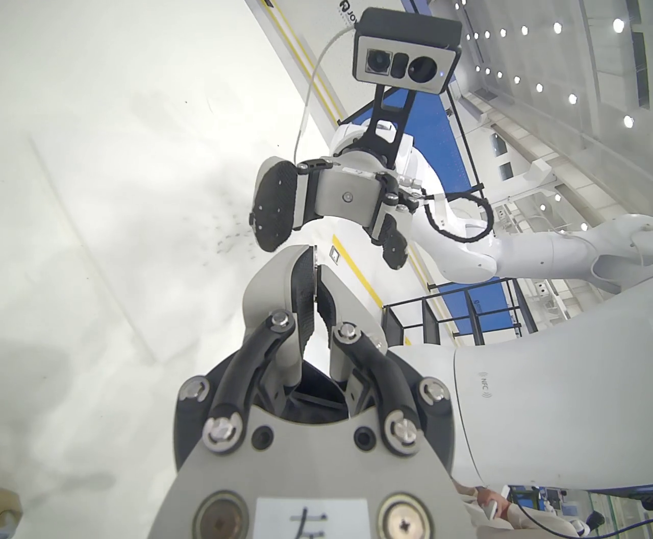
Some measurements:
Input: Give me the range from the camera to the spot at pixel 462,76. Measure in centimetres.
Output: 497.2 cm.
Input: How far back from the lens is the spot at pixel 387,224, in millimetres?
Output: 184 mm.
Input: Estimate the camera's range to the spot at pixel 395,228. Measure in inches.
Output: 7.0 in.
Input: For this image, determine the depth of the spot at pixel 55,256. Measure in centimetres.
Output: 15.7 cm.
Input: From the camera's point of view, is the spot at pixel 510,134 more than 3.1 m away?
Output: Yes.
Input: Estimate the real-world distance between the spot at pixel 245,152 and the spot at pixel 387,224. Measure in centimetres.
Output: 27.1 cm.
